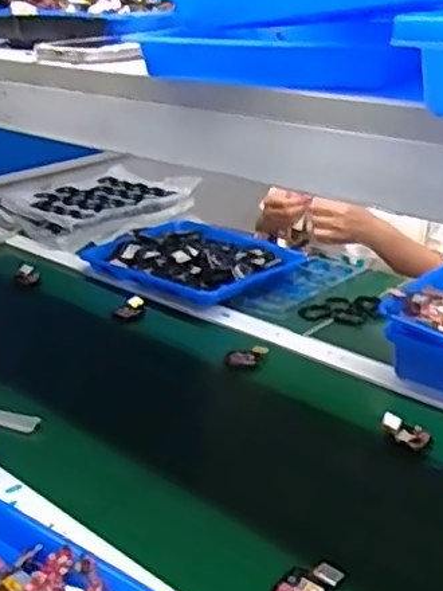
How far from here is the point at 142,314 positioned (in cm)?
112.1

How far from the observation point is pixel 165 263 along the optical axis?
119.0 cm

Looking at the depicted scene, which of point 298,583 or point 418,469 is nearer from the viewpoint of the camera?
point 298,583

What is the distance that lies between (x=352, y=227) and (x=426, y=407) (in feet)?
1.289

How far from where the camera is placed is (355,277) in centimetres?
120.9

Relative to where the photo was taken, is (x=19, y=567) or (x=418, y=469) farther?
(x=418, y=469)

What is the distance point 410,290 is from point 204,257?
35.4 cm

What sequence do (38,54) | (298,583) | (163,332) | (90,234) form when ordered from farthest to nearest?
(90,234), (163,332), (298,583), (38,54)

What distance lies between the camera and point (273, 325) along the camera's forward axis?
1077 mm

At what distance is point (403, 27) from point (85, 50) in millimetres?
281

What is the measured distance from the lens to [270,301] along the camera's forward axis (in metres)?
1.134

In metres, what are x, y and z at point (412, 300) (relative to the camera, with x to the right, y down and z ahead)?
(0.234, 0.006, 0.931)

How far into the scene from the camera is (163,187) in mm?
1574

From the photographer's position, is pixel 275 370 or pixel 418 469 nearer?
pixel 418 469

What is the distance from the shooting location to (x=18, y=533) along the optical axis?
0.734 m

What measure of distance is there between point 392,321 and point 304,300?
25.1 cm

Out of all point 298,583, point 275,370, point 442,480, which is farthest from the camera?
point 275,370

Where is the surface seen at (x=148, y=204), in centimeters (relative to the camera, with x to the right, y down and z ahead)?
(-13.6, -17.0, 143.9)

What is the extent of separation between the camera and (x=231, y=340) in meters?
1.020

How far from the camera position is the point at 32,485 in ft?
2.634

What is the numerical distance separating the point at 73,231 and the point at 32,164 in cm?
50.9

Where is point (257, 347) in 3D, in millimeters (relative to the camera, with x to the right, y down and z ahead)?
(47, 66, 1002)

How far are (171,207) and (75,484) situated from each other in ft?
2.429
